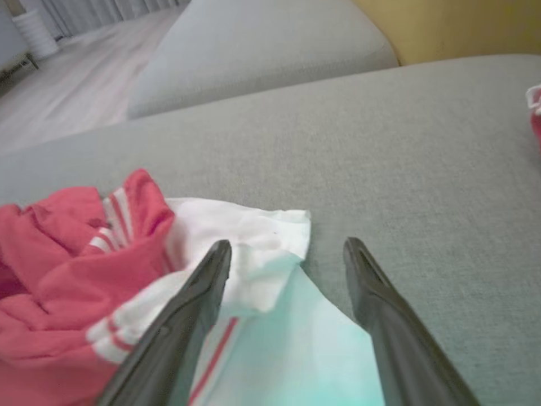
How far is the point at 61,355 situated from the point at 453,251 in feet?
0.697

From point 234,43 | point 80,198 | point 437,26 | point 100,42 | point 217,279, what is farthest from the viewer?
point 100,42

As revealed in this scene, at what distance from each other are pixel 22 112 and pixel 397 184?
7.561 ft

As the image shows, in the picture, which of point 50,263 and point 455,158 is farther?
point 455,158

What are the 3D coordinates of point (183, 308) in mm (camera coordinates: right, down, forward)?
(-24, 29, 76)

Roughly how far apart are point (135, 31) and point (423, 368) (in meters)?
3.273

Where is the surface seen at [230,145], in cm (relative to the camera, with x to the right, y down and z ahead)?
(-4.0, -5.7, 28.8)

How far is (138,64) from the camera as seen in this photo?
1918mm

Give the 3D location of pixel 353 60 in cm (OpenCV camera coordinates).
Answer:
(14.9, -25.5, 51.2)

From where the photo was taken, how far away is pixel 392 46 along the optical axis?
1.818 feet

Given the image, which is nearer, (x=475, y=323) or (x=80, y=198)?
(x=475, y=323)

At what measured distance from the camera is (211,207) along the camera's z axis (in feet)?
0.664

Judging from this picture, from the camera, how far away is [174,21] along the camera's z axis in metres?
2.593

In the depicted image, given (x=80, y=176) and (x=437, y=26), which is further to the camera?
(x=437, y=26)

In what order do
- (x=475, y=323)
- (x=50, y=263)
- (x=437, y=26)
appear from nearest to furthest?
(x=475, y=323) < (x=50, y=263) < (x=437, y=26)

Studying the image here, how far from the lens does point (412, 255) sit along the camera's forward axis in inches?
6.68

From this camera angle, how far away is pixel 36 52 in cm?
259.4

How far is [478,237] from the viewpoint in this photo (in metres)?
0.169

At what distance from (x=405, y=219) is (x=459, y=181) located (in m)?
0.057

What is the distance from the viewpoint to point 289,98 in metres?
0.348

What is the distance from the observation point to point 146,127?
1.216ft

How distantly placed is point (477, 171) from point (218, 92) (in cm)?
45.3

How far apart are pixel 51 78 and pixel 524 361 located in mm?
2875
